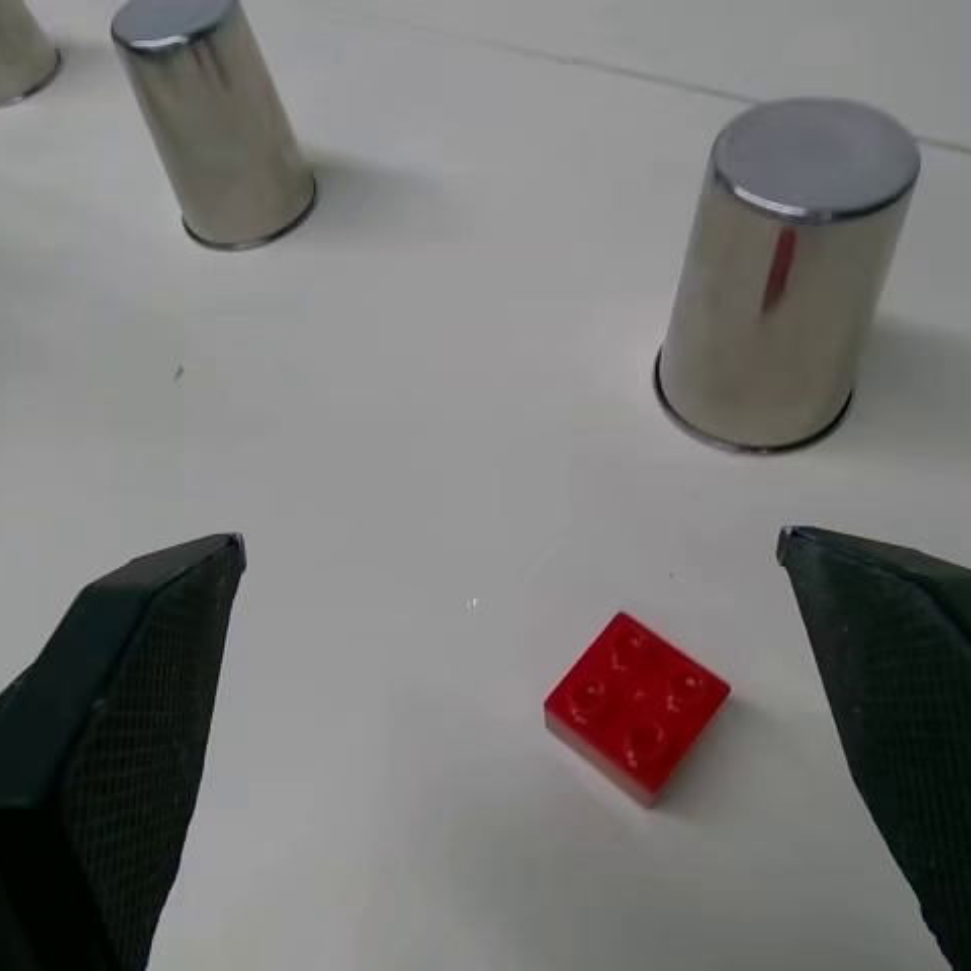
Q1. What's the range from the camera to the small red block? In m, please.
A1. 0.176 meters.

Q2. Is the breadth of the small red block smaller than 0.02 meters?
A2. No.

